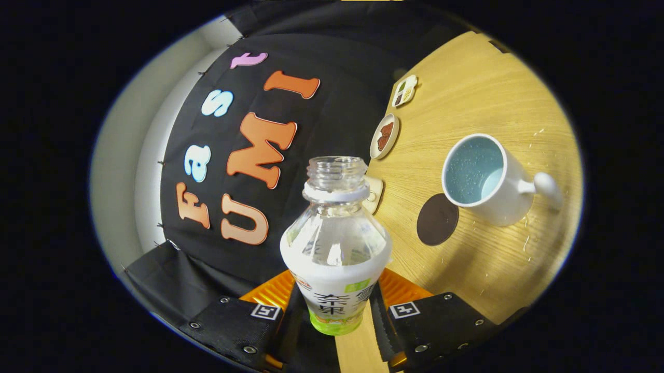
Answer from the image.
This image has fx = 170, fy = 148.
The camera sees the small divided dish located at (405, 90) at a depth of 51.8 cm.
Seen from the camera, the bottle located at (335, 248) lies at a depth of 7.5 cm.
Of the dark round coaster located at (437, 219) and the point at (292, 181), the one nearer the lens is the dark round coaster located at (437, 219).
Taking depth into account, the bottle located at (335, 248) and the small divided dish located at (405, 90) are 72.4 cm apart.
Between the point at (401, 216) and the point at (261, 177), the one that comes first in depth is the point at (401, 216).
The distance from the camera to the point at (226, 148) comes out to 70.3 cm.
